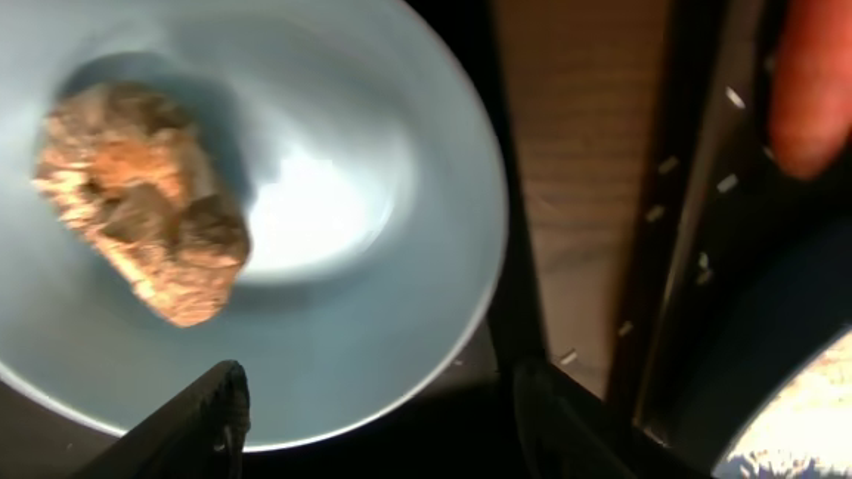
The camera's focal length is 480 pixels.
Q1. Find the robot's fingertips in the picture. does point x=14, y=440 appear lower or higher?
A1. lower

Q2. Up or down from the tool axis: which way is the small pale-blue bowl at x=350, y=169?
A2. up

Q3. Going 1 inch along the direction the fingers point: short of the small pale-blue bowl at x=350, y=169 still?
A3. yes

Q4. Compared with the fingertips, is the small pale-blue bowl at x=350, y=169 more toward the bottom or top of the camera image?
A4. top

